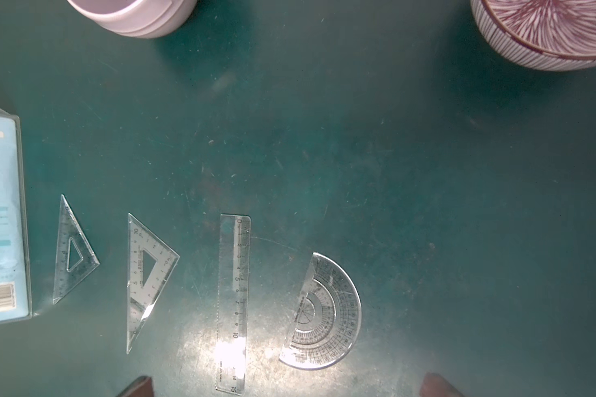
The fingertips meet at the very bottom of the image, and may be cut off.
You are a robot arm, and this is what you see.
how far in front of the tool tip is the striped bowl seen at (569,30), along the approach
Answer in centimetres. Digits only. 11.1
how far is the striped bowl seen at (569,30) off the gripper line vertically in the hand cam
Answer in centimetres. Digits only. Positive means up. 11.5
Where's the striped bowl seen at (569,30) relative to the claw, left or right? right
